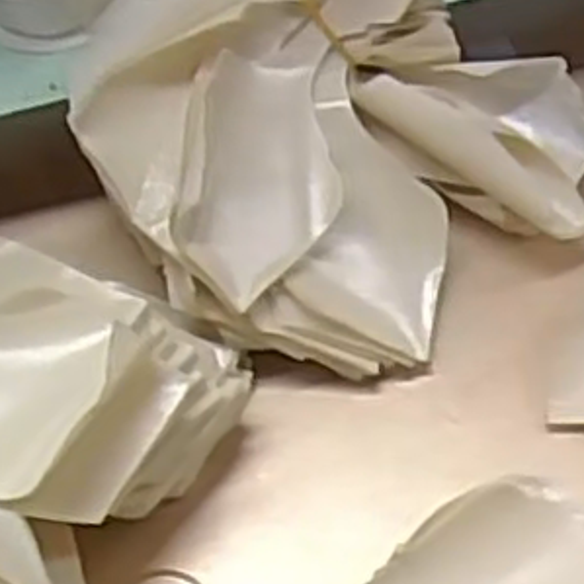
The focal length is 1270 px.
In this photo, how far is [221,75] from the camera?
0.554 meters

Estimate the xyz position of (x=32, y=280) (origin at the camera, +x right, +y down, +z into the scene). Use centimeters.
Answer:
(-10.0, -0.5, 49.0)

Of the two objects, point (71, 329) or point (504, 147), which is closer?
point (71, 329)

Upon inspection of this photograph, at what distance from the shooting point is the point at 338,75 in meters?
0.585

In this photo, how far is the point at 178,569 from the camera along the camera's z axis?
518mm

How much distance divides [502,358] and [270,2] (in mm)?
189

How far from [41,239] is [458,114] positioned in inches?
7.97

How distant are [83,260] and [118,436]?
16.0 cm

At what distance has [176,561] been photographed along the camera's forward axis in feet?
1.705

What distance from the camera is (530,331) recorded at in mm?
561

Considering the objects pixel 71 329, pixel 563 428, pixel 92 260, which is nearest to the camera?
pixel 71 329

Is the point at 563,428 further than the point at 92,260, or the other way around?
the point at 92,260

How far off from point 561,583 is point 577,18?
0.314 meters

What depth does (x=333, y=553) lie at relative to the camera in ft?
1.712

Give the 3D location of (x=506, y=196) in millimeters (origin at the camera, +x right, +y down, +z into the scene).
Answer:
(96, -43, 573)

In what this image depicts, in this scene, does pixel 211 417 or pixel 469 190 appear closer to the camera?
pixel 211 417

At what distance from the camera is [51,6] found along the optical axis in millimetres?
610

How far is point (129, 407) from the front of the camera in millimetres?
464

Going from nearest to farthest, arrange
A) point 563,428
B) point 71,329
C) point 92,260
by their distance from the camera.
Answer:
1. point 71,329
2. point 563,428
3. point 92,260

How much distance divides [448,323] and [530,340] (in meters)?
0.036

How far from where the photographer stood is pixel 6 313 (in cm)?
48.3

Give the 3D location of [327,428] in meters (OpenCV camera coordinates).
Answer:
(0.015, 0.058, 0.548)

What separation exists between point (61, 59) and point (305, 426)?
21.8 centimetres
